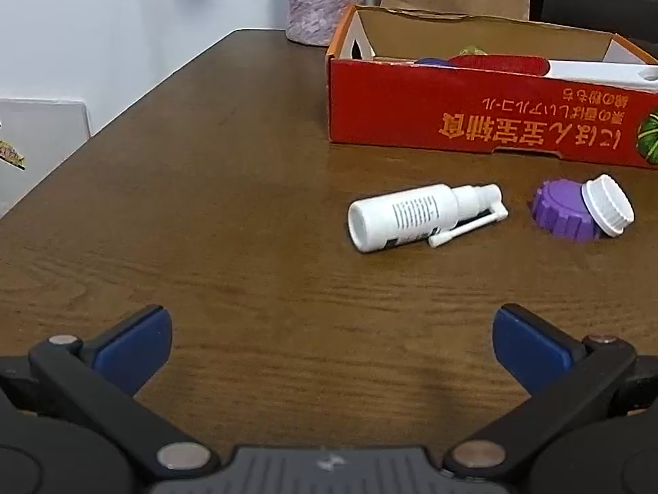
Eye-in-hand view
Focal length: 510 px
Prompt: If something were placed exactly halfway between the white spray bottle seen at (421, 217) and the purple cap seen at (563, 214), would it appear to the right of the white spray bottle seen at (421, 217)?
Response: yes

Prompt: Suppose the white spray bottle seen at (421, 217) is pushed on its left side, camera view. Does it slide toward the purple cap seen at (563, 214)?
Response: yes

